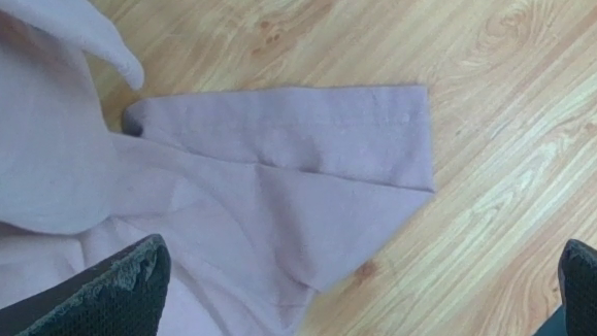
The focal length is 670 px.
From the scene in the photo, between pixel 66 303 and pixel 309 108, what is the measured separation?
347mm

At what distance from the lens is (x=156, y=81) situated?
1.476 ft

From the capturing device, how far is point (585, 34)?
452 mm

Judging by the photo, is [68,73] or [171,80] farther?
[171,80]

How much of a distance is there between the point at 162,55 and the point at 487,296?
27.2cm

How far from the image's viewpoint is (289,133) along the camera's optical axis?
44.4cm

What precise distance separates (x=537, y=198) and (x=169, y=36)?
272mm

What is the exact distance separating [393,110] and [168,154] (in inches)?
5.86

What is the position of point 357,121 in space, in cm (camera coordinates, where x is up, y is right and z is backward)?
(3.1, 4.0, -44.7)

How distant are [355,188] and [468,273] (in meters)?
0.099

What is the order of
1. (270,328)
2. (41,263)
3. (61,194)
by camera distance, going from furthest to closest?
(270,328) > (41,263) > (61,194)

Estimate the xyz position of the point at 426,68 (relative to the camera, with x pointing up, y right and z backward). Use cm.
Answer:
(6.8, 8.8, -45.1)

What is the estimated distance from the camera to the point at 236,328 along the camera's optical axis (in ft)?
1.335

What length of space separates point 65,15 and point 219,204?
198mm

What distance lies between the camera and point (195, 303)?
1.281 ft

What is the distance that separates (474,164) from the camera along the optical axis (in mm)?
450

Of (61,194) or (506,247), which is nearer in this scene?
(61,194)

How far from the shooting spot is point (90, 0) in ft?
1.477

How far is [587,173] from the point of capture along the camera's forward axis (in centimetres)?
45.1

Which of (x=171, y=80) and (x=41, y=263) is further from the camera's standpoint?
(x=171, y=80)

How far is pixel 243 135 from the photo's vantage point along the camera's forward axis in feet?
1.461

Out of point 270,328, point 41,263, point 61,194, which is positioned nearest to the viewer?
point 61,194

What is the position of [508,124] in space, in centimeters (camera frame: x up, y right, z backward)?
(3.0, 14.6, -45.1)
